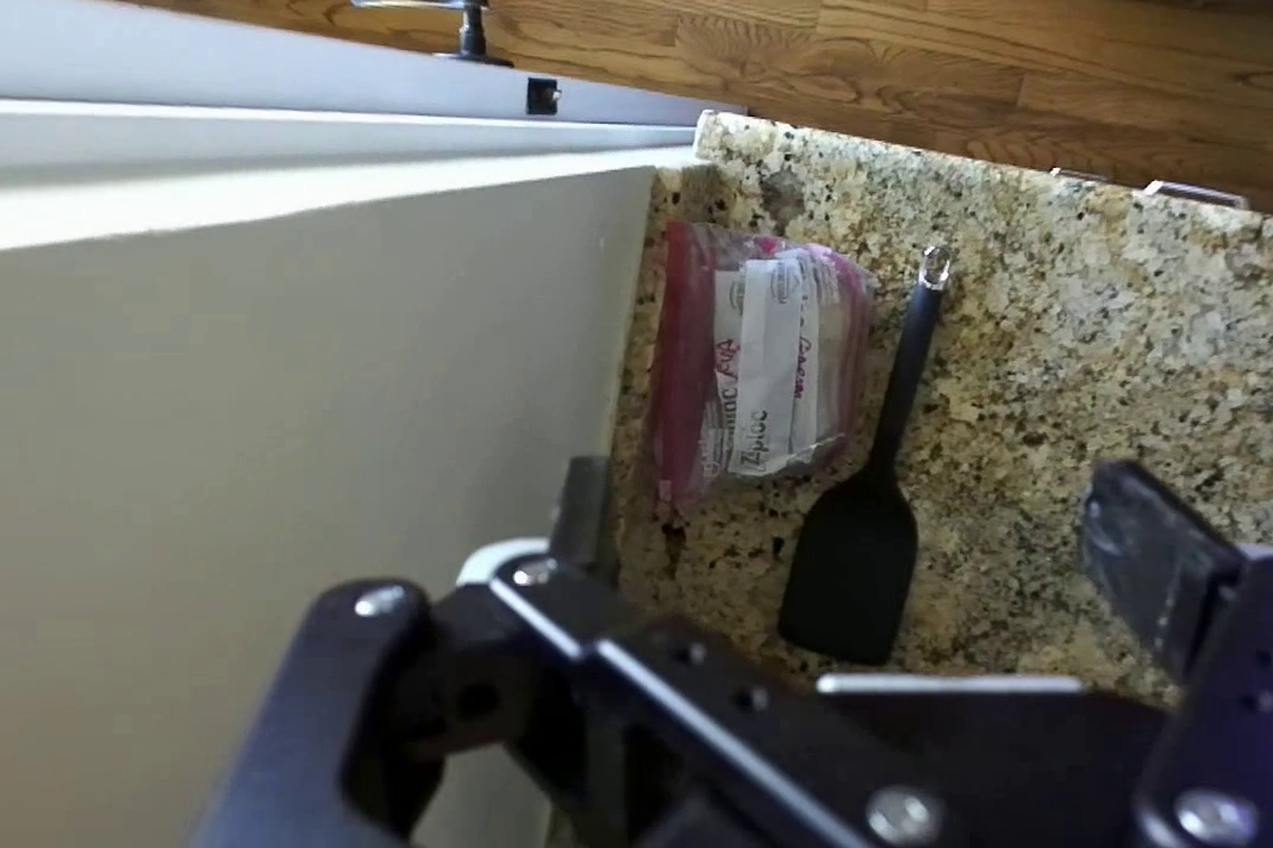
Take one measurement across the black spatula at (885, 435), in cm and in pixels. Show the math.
Real size: about 35.9 cm
Edge pixels: (831, 656), (933, 247)
Apparent size = sqrt((933 - 831)^2 + (656 - 247)^2) = 422 px
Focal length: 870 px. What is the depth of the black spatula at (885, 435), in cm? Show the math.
Distance = focal length * real size / apparent size = 870 * 35.9 / 422 = 74.0 cm
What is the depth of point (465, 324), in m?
0.384
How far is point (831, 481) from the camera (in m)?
0.733
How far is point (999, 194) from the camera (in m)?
0.637
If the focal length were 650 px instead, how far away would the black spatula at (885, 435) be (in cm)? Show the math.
Distance = focal length * real size / apparent size = 650 * 35.9 / 422 = 55.3 cm
